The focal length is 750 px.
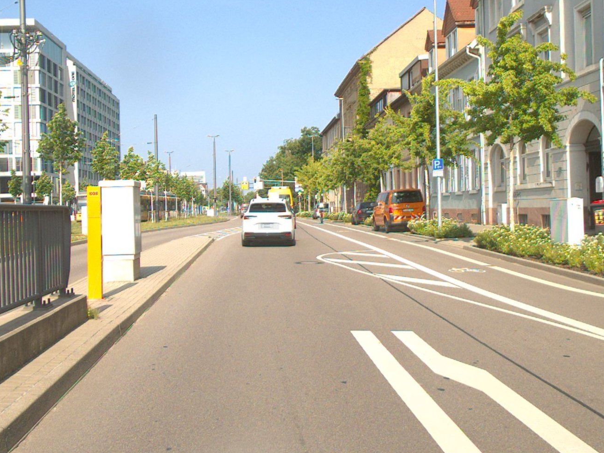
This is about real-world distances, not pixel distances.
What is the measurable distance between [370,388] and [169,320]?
430cm

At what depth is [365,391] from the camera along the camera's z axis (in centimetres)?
645

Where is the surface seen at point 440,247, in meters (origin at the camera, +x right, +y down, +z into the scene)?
(4.52, 0.65, 24.70)

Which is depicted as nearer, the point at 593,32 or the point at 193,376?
the point at 193,376

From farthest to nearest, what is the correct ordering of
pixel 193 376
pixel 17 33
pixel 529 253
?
pixel 17 33, pixel 529 253, pixel 193 376

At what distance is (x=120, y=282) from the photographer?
1352 cm

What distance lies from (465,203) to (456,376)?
34475 millimetres

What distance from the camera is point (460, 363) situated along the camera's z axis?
7.61 metres

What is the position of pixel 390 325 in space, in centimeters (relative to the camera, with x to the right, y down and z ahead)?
(114, 122, 984)

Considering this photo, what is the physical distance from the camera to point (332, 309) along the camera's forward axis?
436 inches

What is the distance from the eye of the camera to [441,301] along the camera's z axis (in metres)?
12.3

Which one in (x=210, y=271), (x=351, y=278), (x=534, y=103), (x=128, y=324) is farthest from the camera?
(x=534, y=103)

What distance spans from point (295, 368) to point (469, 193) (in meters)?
33.8

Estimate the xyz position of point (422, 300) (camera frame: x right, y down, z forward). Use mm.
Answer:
(1951, 1149, 12344)

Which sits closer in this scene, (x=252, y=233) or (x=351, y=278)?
(x=351, y=278)

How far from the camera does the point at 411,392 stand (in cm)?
644

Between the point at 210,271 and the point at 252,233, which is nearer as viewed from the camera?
the point at 210,271

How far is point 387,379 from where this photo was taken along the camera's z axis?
6.90 m

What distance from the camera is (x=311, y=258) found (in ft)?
69.2

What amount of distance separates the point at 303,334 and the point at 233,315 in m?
1.71

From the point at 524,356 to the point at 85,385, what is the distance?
14.7ft

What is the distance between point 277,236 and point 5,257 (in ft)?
60.1

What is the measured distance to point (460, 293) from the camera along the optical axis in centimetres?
1327
